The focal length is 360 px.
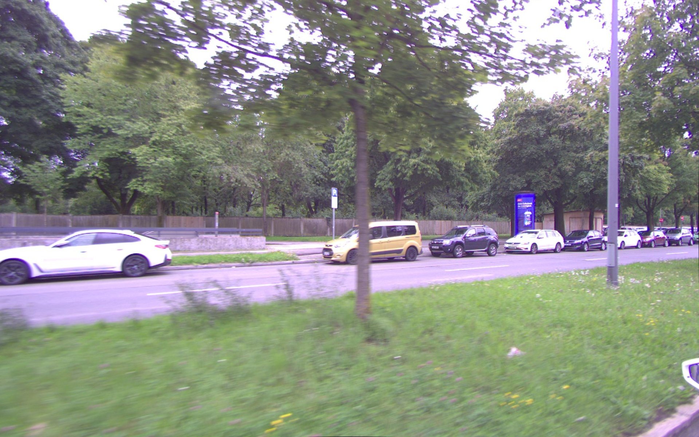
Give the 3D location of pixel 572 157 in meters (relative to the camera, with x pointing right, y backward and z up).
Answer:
(16.48, -26.85, 4.60)

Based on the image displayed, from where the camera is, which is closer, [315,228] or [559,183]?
[559,183]

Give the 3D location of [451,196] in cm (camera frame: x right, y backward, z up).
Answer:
(1949, -7055, 474)

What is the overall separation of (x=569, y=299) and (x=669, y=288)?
2284mm

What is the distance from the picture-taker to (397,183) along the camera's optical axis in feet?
92.5

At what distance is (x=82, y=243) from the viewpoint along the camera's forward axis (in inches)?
417

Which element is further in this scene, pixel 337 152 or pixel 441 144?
pixel 337 152

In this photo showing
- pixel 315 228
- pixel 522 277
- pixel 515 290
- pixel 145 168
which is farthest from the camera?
pixel 315 228

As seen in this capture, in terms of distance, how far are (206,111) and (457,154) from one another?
3152 mm

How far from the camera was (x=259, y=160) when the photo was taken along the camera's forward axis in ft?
84.3

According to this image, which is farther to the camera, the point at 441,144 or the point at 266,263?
the point at 266,263

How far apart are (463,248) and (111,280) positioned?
1541 cm

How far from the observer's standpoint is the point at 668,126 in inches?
386

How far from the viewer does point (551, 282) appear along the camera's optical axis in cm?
763

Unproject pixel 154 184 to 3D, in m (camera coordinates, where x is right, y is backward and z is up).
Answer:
(-14.21, -25.74, 2.51)

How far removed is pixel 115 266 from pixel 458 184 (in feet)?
69.3

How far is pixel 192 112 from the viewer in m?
3.96

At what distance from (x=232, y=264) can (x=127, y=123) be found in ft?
45.9

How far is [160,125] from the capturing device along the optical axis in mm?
22328

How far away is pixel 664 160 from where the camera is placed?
36299mm

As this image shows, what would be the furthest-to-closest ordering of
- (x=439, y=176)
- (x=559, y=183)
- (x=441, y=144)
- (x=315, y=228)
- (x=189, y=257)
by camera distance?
(x=315, y=228), (x=559, y=183), (x=439, y=176), (x=189, y=257), (x=441, y=144)

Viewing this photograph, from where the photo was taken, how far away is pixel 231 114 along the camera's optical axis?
409cm

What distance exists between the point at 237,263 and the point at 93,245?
16.2 ft
